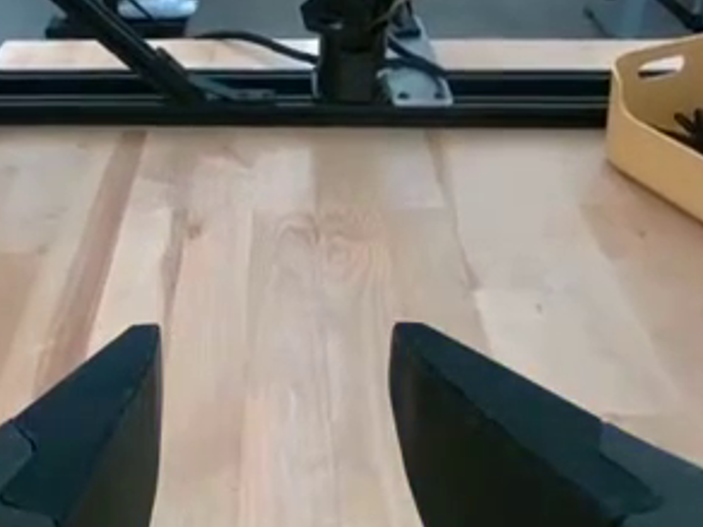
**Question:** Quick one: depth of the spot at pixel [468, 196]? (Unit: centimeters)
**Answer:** Around 58.5 centimeters.

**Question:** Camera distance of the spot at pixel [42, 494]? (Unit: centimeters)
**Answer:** Around 5.8 centimeters.

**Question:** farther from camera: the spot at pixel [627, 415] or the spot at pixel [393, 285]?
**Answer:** The spot at pixel [393, 285].

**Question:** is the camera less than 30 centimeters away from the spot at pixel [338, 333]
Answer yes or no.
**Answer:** No.

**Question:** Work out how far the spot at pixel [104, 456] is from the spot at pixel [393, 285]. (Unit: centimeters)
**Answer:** Around 43.4 centimeters.

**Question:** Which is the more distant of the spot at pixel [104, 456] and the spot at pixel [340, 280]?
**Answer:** The spot at pixel [340, 280].

